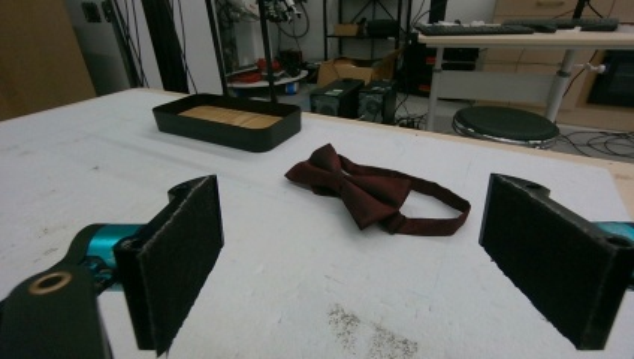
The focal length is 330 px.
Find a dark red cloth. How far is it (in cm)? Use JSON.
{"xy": [373, 189], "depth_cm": 26.2}
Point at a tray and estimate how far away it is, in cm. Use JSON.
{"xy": [245, 132], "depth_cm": 37.4}
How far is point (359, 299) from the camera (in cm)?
19.6
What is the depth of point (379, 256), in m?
0.227
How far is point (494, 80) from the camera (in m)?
1.676
